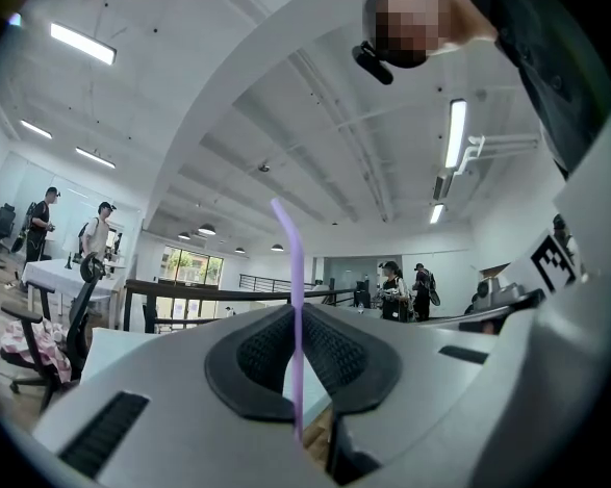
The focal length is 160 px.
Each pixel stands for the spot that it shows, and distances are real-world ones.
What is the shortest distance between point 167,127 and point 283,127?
248.9 centimetres

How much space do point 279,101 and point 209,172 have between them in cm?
289.0

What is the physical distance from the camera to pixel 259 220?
21.653 ft

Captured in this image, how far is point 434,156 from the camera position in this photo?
2289mm

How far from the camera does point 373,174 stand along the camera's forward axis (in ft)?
9.906

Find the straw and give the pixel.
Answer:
[297,268]

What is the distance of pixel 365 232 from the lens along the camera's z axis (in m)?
5.816

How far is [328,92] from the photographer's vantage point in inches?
58.69

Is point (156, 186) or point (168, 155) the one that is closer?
point (168, 155)

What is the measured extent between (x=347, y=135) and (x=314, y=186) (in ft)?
6.945

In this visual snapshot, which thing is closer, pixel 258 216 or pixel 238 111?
pixel 238 111

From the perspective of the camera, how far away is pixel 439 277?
422.2 cm

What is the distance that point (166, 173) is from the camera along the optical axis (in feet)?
4.508

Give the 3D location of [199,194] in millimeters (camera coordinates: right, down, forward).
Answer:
(-3603, -1659, 4519)

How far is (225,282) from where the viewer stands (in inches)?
274.77

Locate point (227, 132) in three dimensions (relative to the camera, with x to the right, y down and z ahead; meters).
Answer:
(-1.527, -2.182, 2.444)

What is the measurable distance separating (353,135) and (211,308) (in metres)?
9.604
